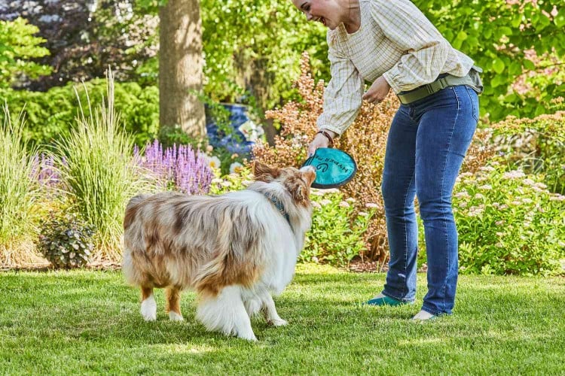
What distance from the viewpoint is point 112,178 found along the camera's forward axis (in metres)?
7.26

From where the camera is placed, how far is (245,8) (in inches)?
626

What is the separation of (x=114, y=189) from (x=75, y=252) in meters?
0.78

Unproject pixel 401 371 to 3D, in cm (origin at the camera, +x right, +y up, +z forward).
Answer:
(55, -84, 326)

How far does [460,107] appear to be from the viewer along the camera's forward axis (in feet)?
13.6

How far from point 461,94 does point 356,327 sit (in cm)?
151

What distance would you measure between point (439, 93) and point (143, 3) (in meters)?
8.23

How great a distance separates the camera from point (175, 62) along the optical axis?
11.6 meters

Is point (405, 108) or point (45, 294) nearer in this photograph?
point (405, 108)

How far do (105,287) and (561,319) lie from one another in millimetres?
3494

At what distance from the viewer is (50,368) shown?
3369 millimetres

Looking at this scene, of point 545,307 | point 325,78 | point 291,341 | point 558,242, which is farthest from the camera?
point 325,78

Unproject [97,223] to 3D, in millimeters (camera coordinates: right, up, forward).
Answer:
(-1890, -366, 7234)

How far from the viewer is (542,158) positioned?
29.9 ft

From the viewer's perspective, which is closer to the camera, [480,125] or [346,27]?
[346,27]

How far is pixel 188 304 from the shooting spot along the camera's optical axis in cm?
508

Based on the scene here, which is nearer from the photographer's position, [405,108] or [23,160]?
[405,108]

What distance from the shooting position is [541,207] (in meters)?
7.05

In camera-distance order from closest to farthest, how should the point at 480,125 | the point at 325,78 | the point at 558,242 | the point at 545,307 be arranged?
the point at 545,307
the point at 558,242
the point at 480,125
the point at 325,78

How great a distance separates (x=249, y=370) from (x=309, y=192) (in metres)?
1.22

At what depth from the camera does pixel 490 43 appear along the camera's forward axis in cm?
983

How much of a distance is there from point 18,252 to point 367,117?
154 inches

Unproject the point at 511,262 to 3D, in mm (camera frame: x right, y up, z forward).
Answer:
(2206, -723, 6828)
